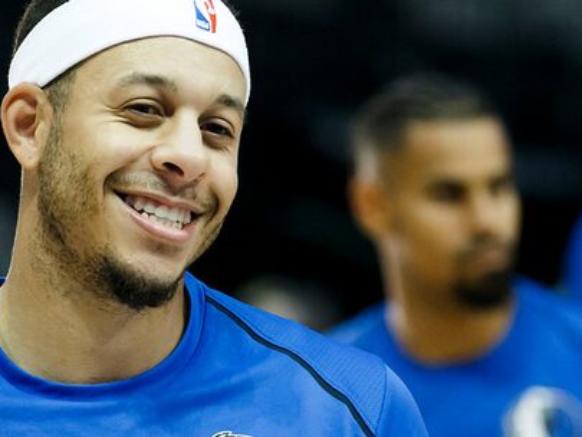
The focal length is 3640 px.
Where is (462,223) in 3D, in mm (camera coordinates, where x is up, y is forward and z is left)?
(-13, 9092, -427)

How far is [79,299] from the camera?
5.63m

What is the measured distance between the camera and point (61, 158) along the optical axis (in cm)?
558

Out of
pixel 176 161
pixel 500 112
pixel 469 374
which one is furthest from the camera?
pixel 500 112

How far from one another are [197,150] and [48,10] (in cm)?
47

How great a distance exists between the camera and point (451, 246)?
29.8 ft

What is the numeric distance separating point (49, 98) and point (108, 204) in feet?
0.99

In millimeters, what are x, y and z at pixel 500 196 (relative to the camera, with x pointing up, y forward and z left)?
(56, 9162, -528)

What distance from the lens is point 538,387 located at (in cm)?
879

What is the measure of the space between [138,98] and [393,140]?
13.6ft

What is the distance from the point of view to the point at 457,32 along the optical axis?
22.8 m

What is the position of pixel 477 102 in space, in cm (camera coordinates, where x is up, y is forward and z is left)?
(31, 962, -49)

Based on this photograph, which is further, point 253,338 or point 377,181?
point 377,181

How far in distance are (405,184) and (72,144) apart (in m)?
3.96

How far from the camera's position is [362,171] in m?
10.1

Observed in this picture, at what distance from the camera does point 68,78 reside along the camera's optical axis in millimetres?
5662

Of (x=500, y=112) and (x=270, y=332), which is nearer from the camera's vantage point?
(x=270, y=332)

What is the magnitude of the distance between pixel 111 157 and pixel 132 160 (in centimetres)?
3

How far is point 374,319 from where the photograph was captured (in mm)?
9569

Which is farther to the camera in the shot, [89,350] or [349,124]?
[349,124]

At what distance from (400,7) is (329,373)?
1652 centimetres

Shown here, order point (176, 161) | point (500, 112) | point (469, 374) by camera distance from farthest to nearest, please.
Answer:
point (500, 112)
point (469, 374)
point (176, 161)

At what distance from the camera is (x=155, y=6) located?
5.68m
